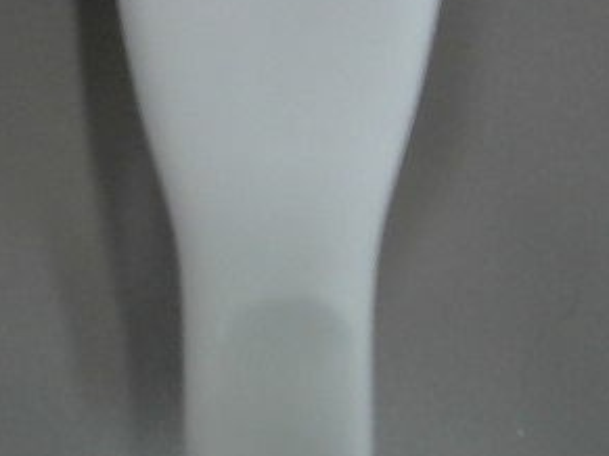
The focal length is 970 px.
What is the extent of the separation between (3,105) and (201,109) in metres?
0.06

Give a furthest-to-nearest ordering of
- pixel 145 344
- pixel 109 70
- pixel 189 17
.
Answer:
1. pixel 145 344
2. pixel 109 70
3. pixel 189 17

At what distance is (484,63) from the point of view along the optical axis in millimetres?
171

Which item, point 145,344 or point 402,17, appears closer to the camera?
point 402,17

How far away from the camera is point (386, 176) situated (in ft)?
0.41

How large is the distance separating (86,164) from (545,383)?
0.329ft

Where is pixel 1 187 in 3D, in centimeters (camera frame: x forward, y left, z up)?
(16.4, 5.3, 0.7)

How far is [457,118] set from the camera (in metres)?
0.17

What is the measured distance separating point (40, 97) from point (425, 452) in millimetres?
105

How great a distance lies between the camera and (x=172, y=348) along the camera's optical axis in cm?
18.3

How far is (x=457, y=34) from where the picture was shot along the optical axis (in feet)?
0.55

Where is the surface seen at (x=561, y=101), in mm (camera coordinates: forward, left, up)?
(176, -45, 22)

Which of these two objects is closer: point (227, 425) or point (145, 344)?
point (227, 425)

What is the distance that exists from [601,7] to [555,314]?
0.194ft

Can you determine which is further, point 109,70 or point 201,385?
point 109,70

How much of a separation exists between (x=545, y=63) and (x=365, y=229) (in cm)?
6.6

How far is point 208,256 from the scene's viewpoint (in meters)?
0.12

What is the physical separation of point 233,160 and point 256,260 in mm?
13

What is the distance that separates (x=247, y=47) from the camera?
0.11 metres

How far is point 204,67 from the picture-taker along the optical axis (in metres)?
0.11

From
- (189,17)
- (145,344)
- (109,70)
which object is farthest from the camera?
(145,344)

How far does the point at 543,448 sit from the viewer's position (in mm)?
207

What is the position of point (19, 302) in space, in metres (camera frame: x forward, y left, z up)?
(0.174, 0.052, -0.014)
